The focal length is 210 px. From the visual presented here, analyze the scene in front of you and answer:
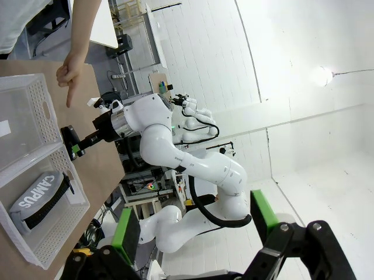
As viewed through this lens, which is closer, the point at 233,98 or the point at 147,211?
the point at 147,211

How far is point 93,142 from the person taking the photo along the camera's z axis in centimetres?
62.1

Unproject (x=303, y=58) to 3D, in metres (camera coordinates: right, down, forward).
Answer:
(2.127, -1.550, 3.257)

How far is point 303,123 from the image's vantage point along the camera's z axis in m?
3.647

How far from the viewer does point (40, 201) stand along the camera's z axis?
396mm

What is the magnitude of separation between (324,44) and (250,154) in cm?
264.3

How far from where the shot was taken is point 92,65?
2.627m

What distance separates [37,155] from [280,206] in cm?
357.1

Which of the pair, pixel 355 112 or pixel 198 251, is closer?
pixel 198 251

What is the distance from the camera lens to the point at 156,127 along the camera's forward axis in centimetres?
60.9

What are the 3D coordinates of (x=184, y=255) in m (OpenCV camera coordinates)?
(-0.039, 1.579, 2.690)

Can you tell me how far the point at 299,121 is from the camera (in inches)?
143.57

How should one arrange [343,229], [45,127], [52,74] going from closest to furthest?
[45,127] → [52,74] → [343,229]

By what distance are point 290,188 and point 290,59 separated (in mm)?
2354

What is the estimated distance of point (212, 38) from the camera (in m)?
3.357

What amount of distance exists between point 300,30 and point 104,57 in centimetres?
344.6

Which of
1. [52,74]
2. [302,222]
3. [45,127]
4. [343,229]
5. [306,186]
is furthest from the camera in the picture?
[306,186]

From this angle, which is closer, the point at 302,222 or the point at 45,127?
the point at 45,127

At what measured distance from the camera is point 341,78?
3.239 m

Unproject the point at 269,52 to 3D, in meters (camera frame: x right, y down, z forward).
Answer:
(1.435, -1.609, 3.318)

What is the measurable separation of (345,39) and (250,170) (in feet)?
10.984

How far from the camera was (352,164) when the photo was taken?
130.41 inches

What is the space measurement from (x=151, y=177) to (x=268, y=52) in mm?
2863
